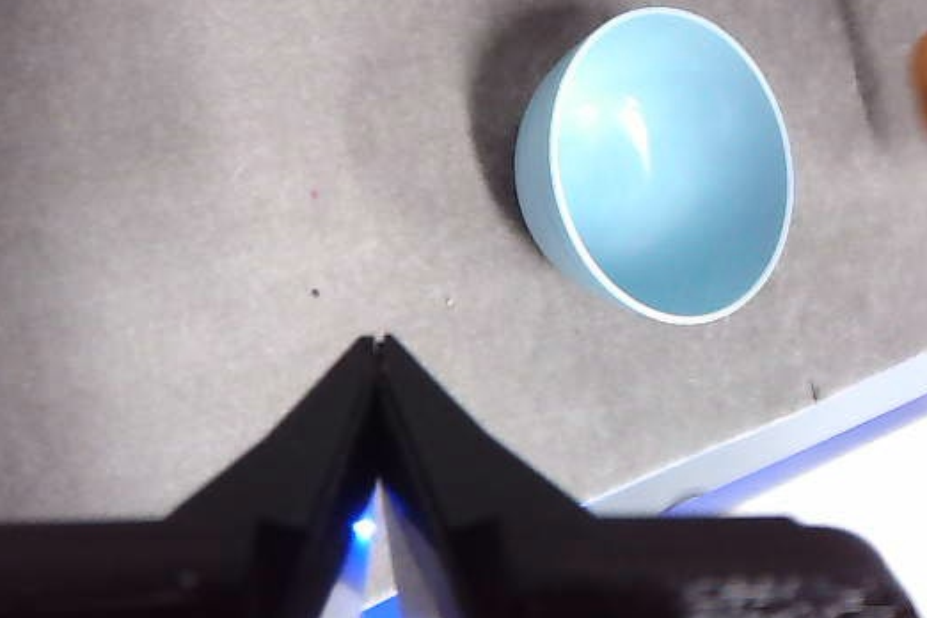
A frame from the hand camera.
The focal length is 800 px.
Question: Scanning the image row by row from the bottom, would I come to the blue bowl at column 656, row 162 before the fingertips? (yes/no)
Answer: no

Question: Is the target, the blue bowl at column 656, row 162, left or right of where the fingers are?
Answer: right

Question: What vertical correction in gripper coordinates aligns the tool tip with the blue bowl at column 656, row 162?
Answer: down: 4.1 cm

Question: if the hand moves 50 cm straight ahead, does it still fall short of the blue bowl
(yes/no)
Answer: no

